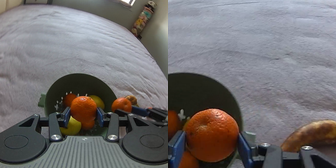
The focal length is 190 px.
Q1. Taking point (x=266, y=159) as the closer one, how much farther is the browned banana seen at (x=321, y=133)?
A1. 6.8 in

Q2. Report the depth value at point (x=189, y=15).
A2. 24.1 in

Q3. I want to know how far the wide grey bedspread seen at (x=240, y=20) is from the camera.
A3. 22.2 in

